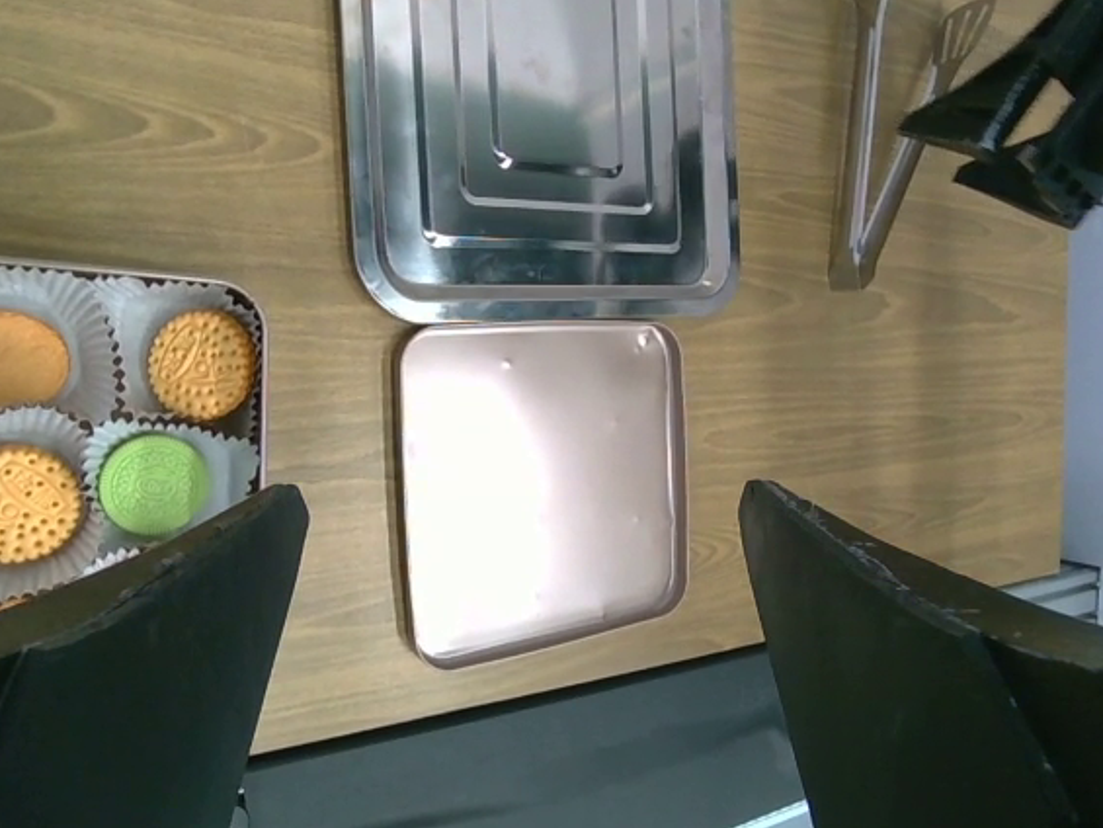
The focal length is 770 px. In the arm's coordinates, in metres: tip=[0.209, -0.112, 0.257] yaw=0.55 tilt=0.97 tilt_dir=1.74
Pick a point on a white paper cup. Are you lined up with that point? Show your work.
White paper cup: at (233, 459)
Going straight down, the gripper lands at: (274, 442)
Gap right in the picture ≈ -0.022 m
Gap up in the picture ≈ -0.007 m
Picture right, in the arm's axes = (cos(yaw), sin(yaw)) = (cos(0.55), sin(0.55)) = (0.853, 0.523)
Picture up, in the arm's axes = (-sin(yaw), cos(yaw)) = (-0.523, 0.853)
Move = gap right · picture right + gap up · picture up = -0.022 · (0.853, 0.523) + (-0.007) · (-0.523, 0.853) = (-0.015, -0.017) m
Target = tip + move = (0.209, -0.112) + (-0.015, -0.017) = (0.194, -0.129) m
Length of the move = √((-0.015)² + (-0.017)²) = 0.023 m
Lined up (within 0.02 m)? 0.023 ≥ 0.02, so no
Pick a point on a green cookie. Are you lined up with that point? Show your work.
Green cookie: at (155, 485)
Going straight down, the gripper lands at: (274, 442)
Gap right in the picture ≈ -0.053 m
Gap up in the picture ≈ -0.016 m
Picture right, in the arm's axes = (cos(yaw), sin(yaw)) = (cos(0.55), sin(0.55)) = (0.853, 0.523)
Picture up, in the arm's axes = (-sin(yaw), cos(yaw)) = (-0.523, 0.853)
Move = gap right · picture right + gap up · picture up = -0.053 · (0.853, 0.523) + (-0.016) · (-0.523, 0.853) = (-0.037, -0.041) m
Target = tip + move = (0.209, -0.112) + (-0.037, -0.041) = (0.172, -0.153) m
Length of the move = √((-0.037)² + (-0.041)²) = 0.055 m
Lined up (within 0.02 m)? 0.055 ≥ 0.02, so no
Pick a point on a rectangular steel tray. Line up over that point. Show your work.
Rectangular steel tray: at (541, 110)
Going straight down, the gripper lands at: (274, 442)
Gap right in the picture ≈ 0.149 m
Gap up in the picture ≈ 0.186 m
Picture right, in the arm's axes = (cos(yaw), sin(yaw)) = (cos(0.55), sin(0.55)) = (0.853, 0.523)
Picture up, in the arm's axes = (-sin(yaw), cos(yaw)) = (-0.523, 0.853)
Move = gap right · picture right + gap up · picture up = 0.149 · (0.853, 0.523) + 0.186 · (-0.523, 0.853) = (0.030, 0.237) m
Target = tip + move = (0.209, -0.112) + (0.030, 0.237) = (0.239, 0.125) m
Length of the move = √(0.030² + 0.237²) = 0.239 m
Lined up already (within 0.02 m)? 0.239 ≥ 0.02, so no
